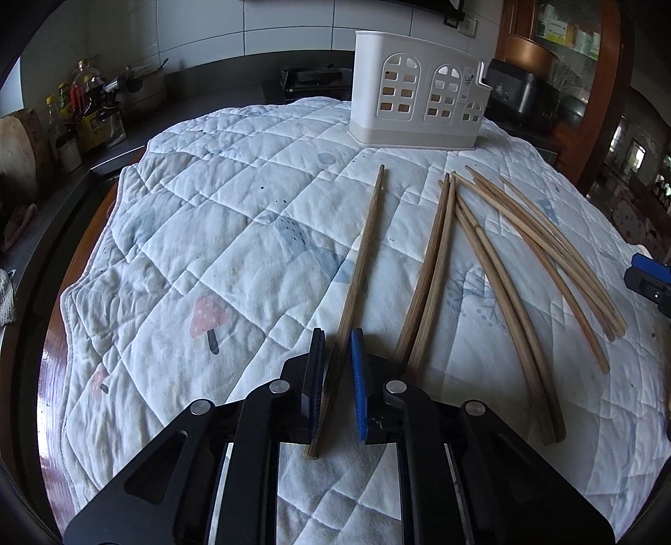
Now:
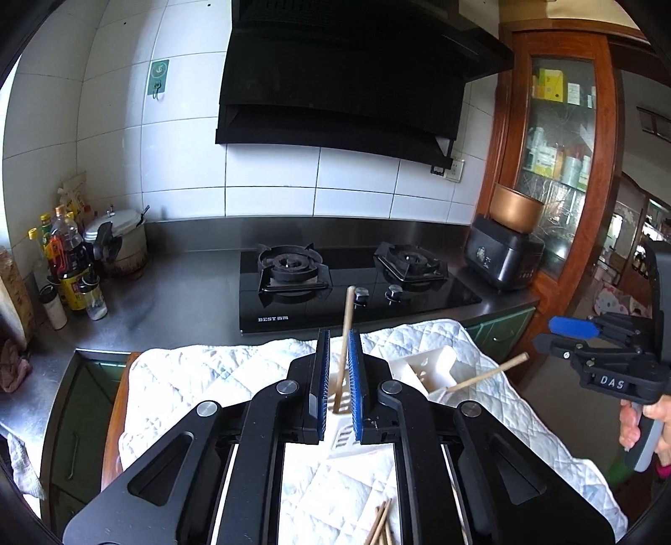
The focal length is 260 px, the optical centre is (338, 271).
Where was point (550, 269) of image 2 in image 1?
[568, 123]
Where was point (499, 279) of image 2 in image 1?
[519, 111]
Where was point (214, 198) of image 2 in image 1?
[233, 42]
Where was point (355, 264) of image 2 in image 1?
hidden
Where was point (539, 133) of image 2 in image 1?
[549, 9]
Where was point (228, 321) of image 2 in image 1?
hidden
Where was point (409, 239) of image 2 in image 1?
hidden
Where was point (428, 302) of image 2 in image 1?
hidden
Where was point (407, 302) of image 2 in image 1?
hidden
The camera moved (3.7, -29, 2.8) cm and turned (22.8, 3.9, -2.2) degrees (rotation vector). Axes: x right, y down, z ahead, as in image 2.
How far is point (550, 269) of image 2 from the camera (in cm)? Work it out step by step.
In image 1: (568, 123)
Lens distortion: too large to triangulate
Depth by eye ~ 84.6 cm
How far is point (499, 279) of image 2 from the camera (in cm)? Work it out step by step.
In image 1: (519, 111)
Lens distortion: too large to triangulate
Depth by eye ~ 83.3 cm
